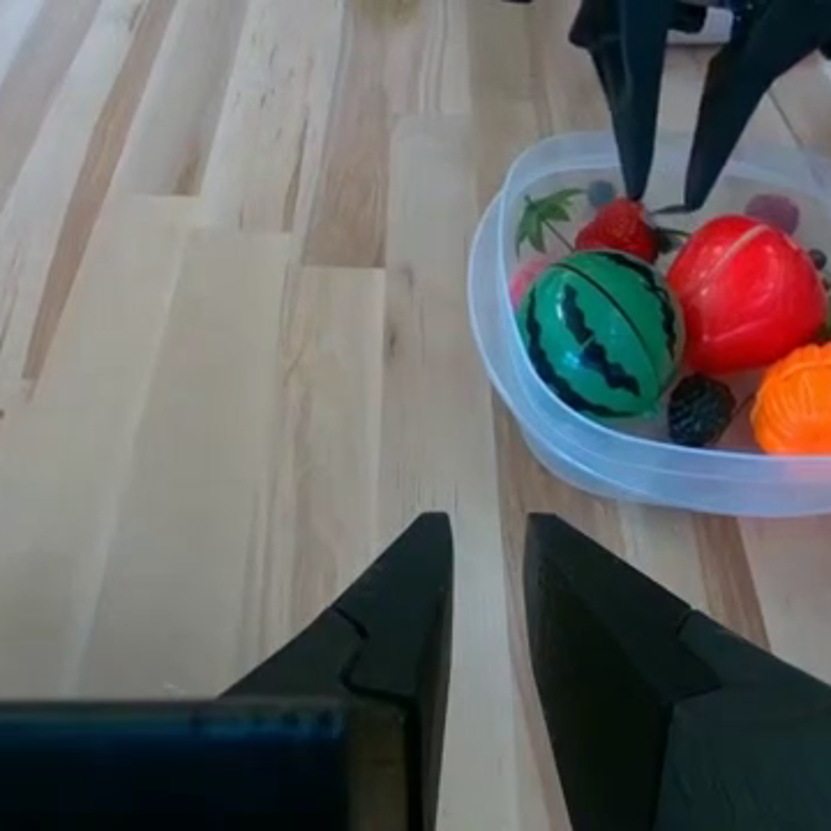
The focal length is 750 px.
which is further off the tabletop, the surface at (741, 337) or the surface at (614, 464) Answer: the surface at (741, 337)
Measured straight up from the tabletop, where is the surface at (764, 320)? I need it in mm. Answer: 55 mm
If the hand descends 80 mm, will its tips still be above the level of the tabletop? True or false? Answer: true
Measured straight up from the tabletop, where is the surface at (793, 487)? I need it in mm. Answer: 28 mm
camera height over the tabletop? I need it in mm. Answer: 239 mm
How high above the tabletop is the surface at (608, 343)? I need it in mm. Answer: 60 mm
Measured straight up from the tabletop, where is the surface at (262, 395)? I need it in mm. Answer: 0 mm
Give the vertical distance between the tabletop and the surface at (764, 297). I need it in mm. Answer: 60 mm
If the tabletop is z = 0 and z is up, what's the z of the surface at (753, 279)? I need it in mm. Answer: 62 mm
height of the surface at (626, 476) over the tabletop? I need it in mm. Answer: 21 mm
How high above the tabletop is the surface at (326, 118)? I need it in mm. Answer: 0 mm
